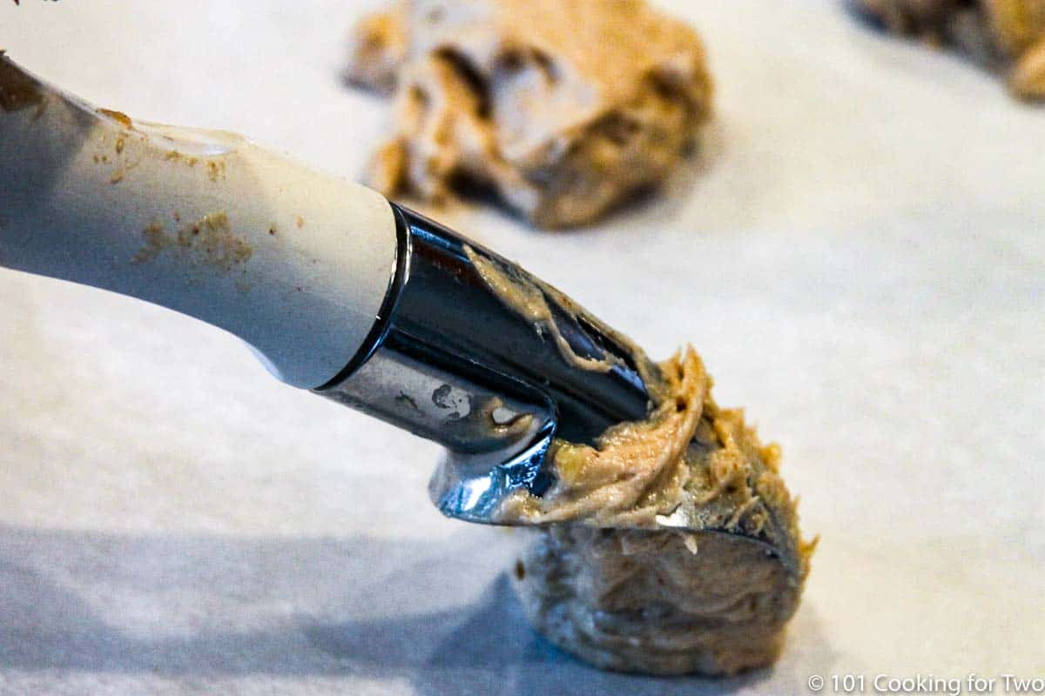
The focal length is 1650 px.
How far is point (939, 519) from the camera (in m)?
0.29
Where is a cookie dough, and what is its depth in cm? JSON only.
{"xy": [664, 539], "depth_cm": 23.8}
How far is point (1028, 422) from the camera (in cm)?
31.0
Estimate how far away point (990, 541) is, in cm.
28.5
